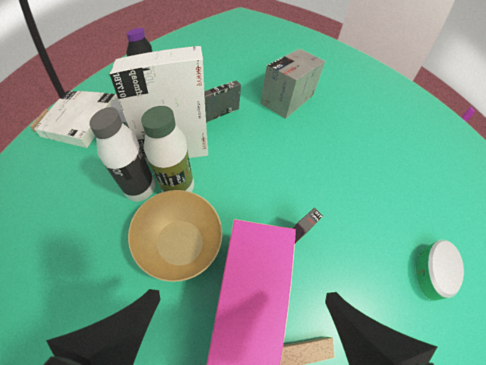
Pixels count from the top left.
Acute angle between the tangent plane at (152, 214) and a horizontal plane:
58°
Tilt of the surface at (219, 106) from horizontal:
90°
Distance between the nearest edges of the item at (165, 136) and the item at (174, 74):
1.8 cm
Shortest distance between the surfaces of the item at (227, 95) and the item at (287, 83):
4.1 cm
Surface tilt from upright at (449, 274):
90°
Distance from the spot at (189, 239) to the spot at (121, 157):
11.5 cm
